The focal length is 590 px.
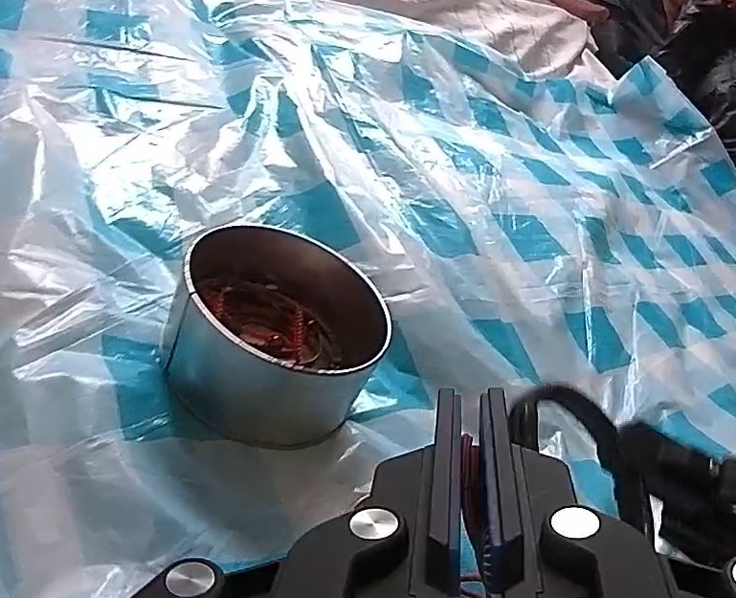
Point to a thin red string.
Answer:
(470, 478)

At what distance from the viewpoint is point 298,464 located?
0.25 m

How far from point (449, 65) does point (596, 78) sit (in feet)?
1.38

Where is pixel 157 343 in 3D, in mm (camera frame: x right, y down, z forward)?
(-97, 21, 259)

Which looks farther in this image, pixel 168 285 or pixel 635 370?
pixel 635 370

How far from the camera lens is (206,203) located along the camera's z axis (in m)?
0.34

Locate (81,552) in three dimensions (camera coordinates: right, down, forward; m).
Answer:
(-0.103, 0.089, 0.177)

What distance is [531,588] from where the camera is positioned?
70 mm

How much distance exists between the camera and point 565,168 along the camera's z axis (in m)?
0.65

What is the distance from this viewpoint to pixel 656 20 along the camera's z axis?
116.5cm

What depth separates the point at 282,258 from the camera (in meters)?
0.30

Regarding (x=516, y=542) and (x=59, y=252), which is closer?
(x=516, y=542)

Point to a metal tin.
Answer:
[274, 340]

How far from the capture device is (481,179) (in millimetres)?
524

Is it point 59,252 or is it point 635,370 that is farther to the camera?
point 635,370

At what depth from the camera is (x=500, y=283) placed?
16.35 inches

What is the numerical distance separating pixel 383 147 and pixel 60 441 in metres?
0.34

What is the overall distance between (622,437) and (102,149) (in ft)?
1.01

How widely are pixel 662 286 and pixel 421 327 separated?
0.38 m
